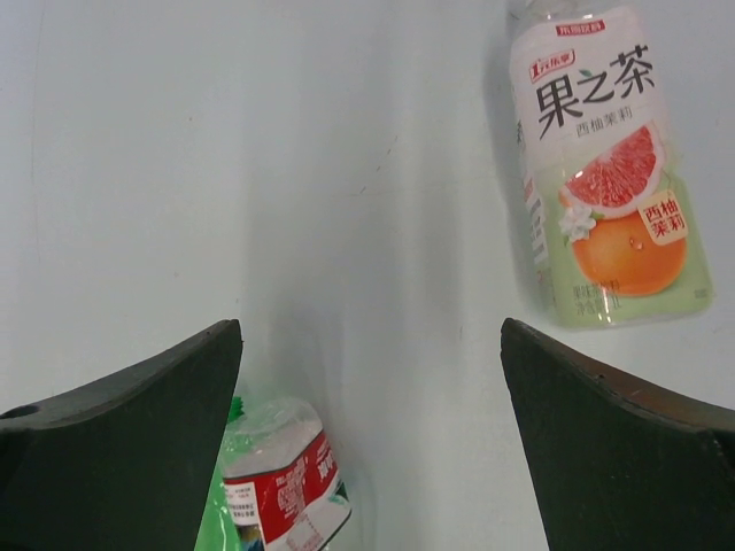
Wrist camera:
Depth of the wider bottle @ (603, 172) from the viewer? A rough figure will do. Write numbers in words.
Twenty-three centimetres

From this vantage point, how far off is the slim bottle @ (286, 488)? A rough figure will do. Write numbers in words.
Twenty-six centimetres

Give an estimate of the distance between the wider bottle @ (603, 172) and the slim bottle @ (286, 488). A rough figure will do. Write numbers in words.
Twenty-four centimetres

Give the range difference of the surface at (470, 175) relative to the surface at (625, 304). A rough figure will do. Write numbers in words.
Ten centimetres

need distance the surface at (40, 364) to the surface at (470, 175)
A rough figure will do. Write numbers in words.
Thirty-eight centimetres

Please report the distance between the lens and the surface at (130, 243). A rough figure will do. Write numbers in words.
Thirty-seven centimetres

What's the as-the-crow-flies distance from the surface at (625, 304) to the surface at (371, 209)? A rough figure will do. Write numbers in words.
Eighteen centimetres

